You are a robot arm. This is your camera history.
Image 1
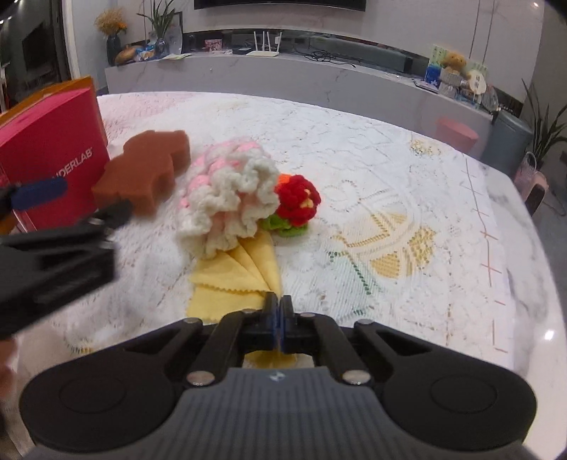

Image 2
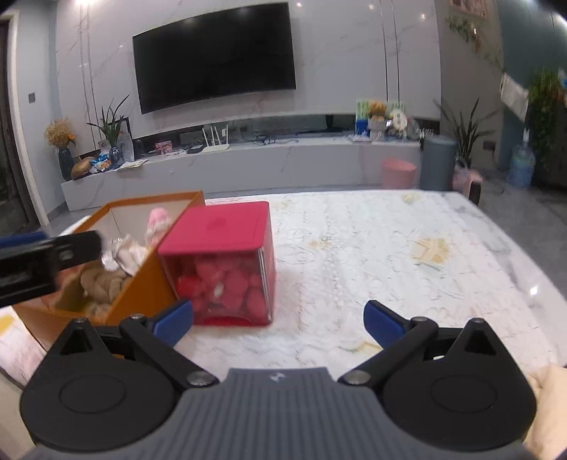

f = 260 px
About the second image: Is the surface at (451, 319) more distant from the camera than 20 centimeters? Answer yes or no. yes
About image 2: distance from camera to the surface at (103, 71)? 152.1 centimeters
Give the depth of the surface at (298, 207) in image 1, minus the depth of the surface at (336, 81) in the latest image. -142.2 centimeters
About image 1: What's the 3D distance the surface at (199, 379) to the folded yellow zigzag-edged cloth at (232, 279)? 12.4 centimeters
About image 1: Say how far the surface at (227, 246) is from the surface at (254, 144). 7.4 centimeters
